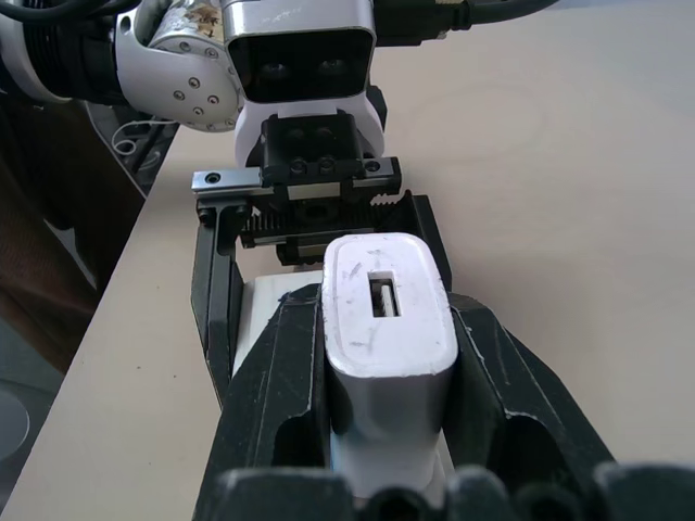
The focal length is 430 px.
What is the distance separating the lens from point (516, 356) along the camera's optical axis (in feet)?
0.22

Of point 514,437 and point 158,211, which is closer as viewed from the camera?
point 514,437

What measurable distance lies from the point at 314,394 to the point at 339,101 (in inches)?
5.06

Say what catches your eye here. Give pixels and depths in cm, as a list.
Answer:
- charger (386, 310): 7.8 cm

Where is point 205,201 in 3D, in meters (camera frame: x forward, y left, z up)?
(0.158, 0.049, 0.021)

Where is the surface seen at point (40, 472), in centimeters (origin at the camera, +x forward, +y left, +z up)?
(16.2, 11.3, -8.1)

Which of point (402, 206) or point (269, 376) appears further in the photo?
point (402, 206)

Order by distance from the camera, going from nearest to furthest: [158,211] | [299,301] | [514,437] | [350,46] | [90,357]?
1. [514,437]
2. [299,301]
3. [350,46]
4. [90,357]
5. [158,211]

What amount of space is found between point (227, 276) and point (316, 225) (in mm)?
44

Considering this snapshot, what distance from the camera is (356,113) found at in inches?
6.63

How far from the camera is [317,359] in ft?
0.23

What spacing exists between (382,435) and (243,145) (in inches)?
5.45

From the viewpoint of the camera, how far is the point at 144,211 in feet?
0.93

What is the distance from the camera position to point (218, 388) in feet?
0.44

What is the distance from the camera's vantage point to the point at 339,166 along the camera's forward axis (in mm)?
153

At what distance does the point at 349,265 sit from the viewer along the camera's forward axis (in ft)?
0.28

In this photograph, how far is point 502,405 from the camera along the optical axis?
61mm

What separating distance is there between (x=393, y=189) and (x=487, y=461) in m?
0.12
